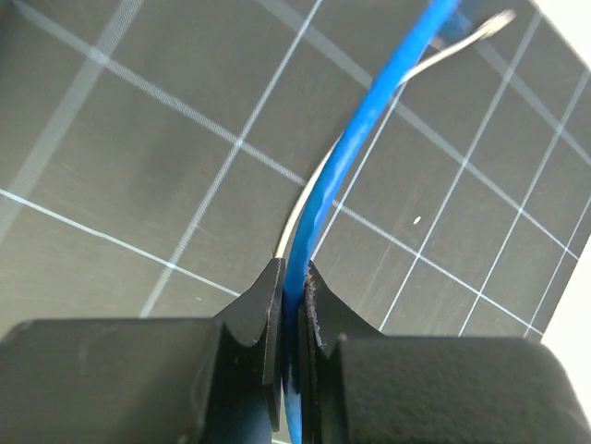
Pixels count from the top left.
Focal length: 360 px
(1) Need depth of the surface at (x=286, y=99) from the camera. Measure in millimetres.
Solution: Its depth is about 300 millimetres.
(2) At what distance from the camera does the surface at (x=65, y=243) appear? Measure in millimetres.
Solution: Close to 253 millimetres.
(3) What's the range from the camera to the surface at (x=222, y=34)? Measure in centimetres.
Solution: 27.4 centimetres or so.
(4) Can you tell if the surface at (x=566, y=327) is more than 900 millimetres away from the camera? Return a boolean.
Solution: false
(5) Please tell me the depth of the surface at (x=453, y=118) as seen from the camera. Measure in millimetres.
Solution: 367 millimetres or so.
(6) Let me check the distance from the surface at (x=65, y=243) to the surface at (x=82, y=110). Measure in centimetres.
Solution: Approximately 9.3 centimetres.
